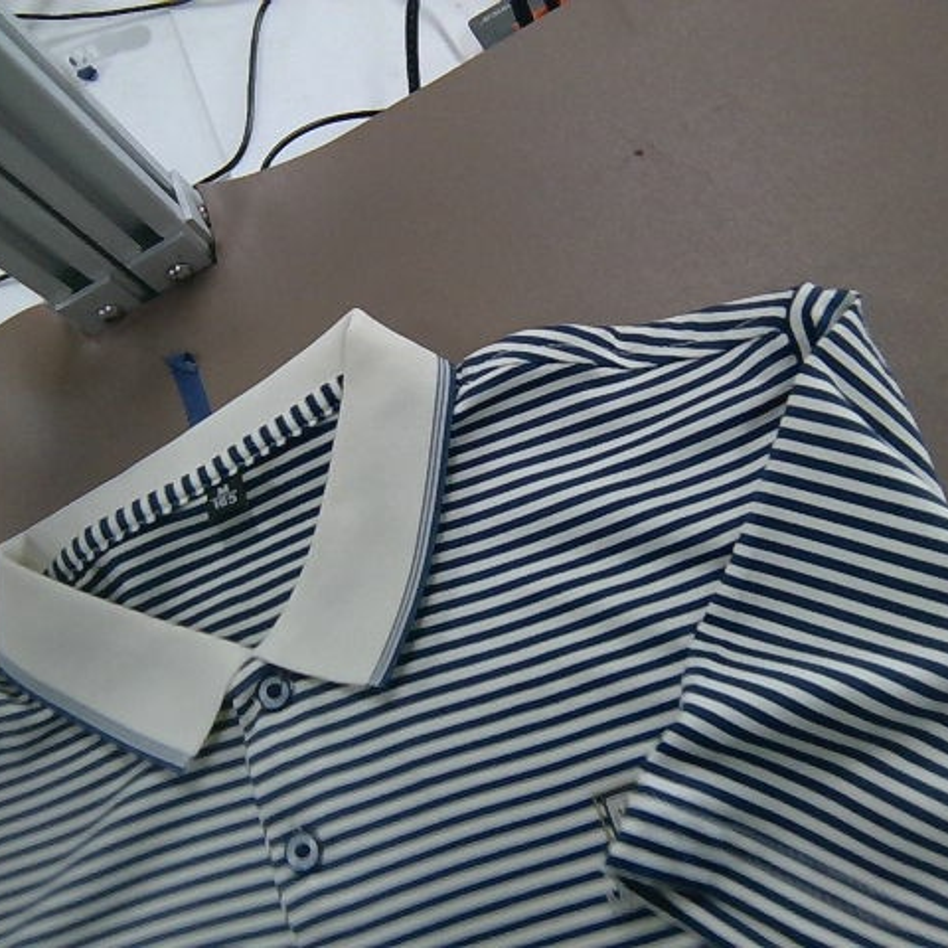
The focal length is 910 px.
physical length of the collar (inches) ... 6.3
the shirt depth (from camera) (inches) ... 10.8
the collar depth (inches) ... 12.0
